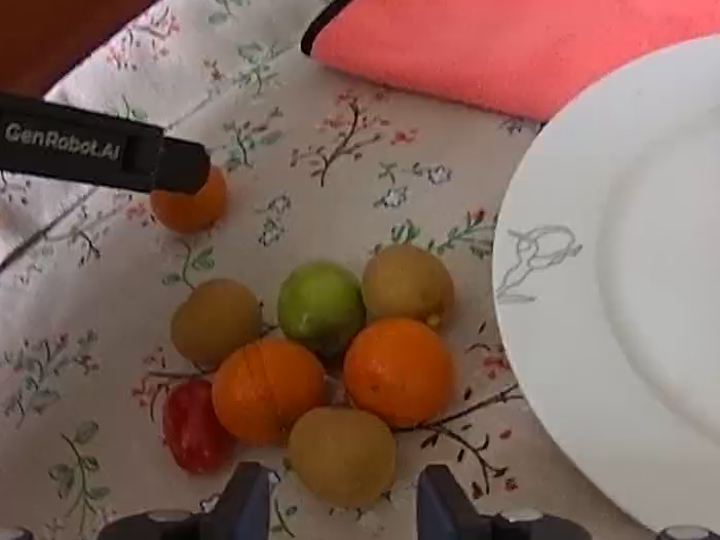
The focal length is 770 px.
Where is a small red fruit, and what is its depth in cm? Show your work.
Location: (193, 426)
Endpoints: (175, 385), (213, 474)
Apparent span = √((213 - 175)² + (474 - 385)²) = 97 px
True span ≈ 3.0 cm
Distance from the camera = focal length × true span / apparent span = 770 × 3.0 / 97 = 23.8 cm
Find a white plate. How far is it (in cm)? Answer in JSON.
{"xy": [553, 332], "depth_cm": 20.4}
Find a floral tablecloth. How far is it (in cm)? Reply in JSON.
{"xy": [19, 352], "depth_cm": 30.1}
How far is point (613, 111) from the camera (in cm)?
24.8
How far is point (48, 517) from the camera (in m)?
0.243
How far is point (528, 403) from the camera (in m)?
0.208
